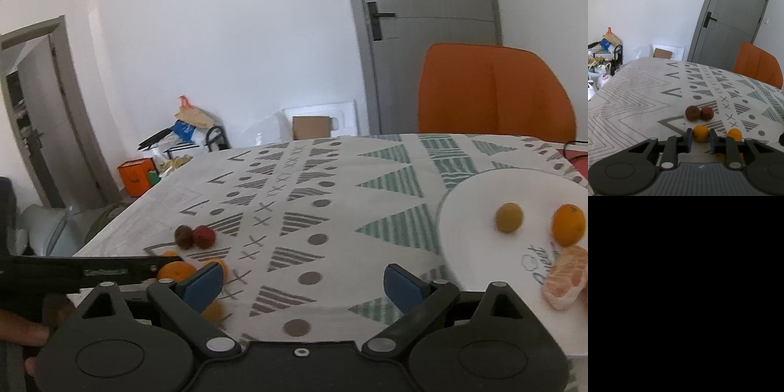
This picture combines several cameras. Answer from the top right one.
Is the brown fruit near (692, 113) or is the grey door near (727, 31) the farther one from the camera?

grey door

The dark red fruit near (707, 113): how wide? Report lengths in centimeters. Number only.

2.3

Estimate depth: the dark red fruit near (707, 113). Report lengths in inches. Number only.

7.7

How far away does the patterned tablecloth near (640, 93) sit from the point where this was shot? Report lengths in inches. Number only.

8.2

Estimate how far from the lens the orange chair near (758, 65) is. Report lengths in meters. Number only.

0.738

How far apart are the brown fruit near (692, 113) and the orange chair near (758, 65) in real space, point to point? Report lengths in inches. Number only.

29.8

